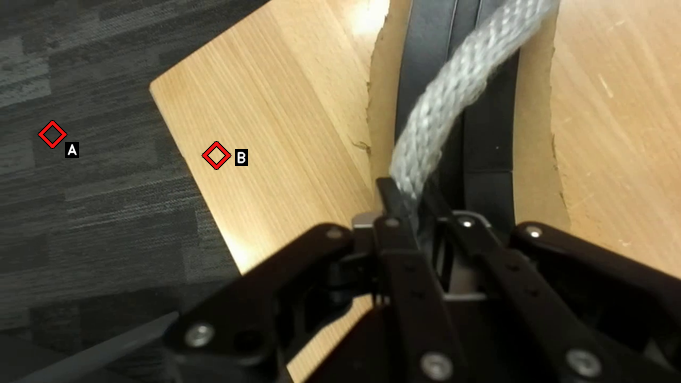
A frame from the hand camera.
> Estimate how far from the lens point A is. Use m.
1.44 meters
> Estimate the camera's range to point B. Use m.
0.32 meters
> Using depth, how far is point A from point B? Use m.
1.49 meters
